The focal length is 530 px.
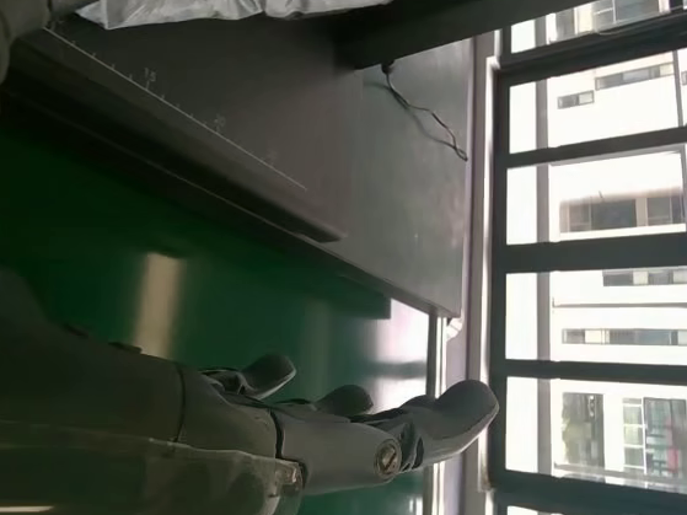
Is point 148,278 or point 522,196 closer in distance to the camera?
point 148,278

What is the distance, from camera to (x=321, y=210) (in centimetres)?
32.5

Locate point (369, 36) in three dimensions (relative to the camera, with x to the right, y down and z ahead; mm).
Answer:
(16, -136, 325)

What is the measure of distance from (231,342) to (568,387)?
1409mm

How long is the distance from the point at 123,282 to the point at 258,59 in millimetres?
142

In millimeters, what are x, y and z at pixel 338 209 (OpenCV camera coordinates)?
(-3, -31, 340)

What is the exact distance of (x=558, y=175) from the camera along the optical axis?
165.5 centimetres

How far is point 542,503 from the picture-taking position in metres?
1.42

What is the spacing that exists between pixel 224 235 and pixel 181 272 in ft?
0.14

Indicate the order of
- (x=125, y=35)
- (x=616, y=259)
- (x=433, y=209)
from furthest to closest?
(x=616, y=259), (x=433, y=209), (x=125, y=35)

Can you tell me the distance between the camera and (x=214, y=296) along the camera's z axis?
347 mm

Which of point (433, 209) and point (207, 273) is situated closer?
point (207, 273)

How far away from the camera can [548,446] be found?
150.5 cm

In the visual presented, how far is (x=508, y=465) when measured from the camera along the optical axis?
59.74 inches

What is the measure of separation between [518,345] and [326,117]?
1419 mm

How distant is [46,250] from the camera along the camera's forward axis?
0.26m

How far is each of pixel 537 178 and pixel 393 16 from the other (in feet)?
4.83

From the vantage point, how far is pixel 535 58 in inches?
65.37

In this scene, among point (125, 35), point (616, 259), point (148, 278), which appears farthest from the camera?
point (616, 259)

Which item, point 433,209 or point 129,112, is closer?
point 129,112

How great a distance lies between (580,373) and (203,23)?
1.52 meters

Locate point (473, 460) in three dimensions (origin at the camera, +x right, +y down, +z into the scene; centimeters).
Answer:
(34.0, 52.9, 136.3)

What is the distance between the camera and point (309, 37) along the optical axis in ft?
1.04
